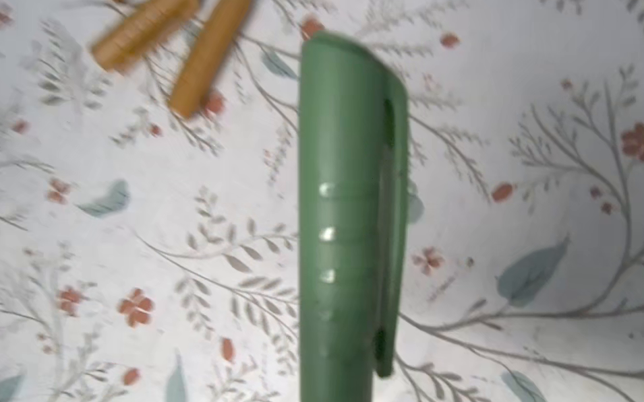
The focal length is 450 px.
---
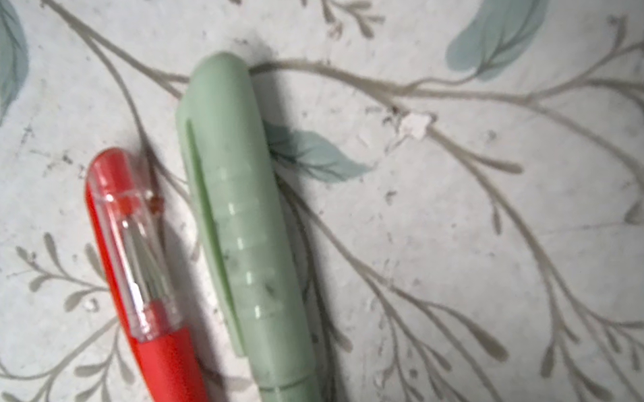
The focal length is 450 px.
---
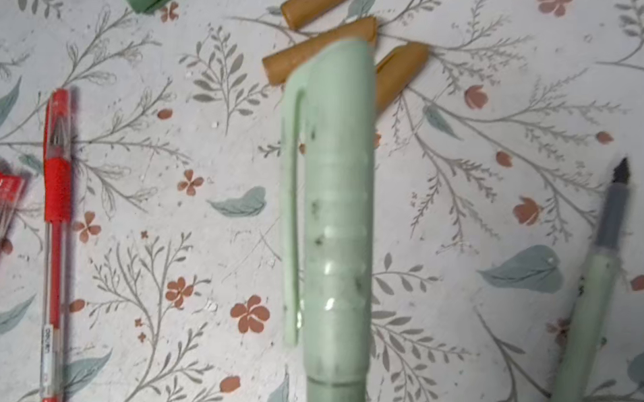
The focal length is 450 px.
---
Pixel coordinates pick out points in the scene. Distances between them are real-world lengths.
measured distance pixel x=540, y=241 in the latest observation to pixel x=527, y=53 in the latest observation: 86 mm
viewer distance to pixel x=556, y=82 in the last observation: 213 mm
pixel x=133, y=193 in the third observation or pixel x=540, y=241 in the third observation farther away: pixel x=133, y=193 in the third observation
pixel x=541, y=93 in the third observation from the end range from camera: 177 mm
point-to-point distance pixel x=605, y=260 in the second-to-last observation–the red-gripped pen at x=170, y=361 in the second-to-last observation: 86 mm
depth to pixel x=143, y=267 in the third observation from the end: 209 mm
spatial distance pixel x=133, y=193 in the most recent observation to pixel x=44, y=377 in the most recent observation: 87 mm
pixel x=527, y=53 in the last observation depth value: 220 mm
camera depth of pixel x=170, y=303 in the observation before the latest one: 94 mm
